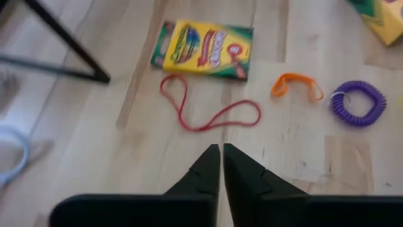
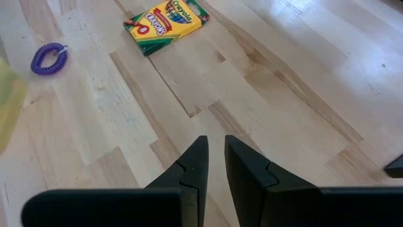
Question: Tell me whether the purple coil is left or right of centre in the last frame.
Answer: left

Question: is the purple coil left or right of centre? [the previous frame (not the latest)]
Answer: right

